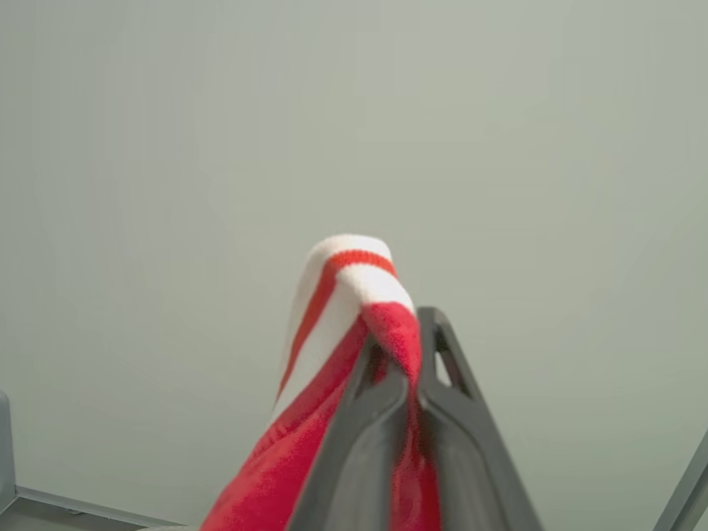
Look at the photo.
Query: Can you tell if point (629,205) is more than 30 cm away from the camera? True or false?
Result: true
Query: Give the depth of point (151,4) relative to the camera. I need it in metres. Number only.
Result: 0.556
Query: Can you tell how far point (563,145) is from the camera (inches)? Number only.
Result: 21.0
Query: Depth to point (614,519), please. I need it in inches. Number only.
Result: 25.9
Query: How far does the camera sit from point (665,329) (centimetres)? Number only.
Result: 57.2
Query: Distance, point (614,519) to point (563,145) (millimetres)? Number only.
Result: 548
